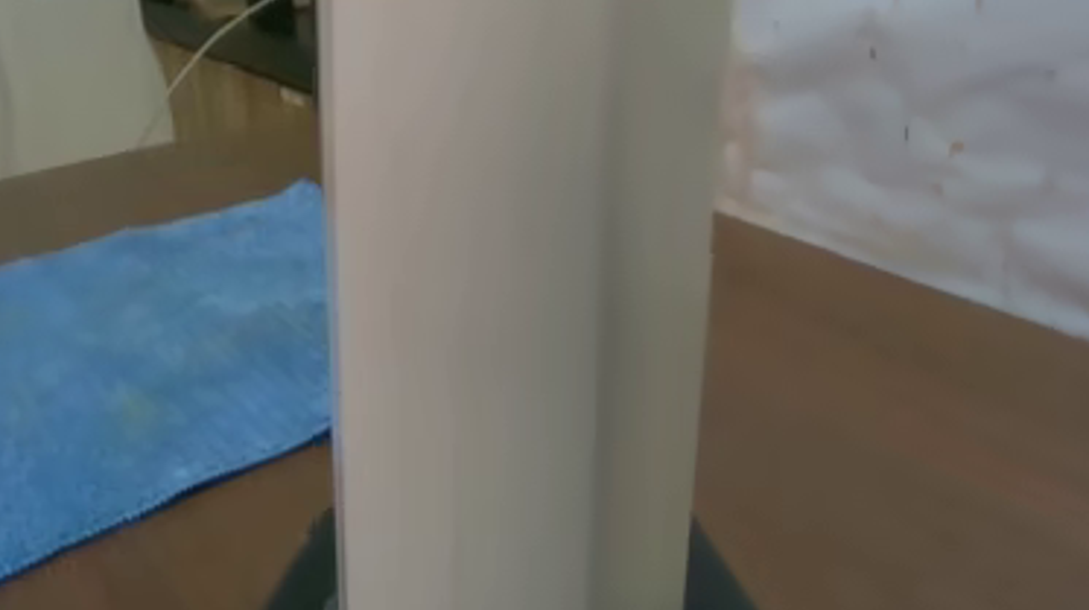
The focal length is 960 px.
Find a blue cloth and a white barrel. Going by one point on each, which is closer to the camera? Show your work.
Blue cloth: at (65, 410), depth: about 43.6 cm
White barrel: at (506, 220), depth: about 5.6 cm
Comparison: 5.6 < 43.6
Closer to the camera: white barrel
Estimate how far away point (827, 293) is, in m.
0.51
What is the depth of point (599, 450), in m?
0.06
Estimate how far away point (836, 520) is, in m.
0.35
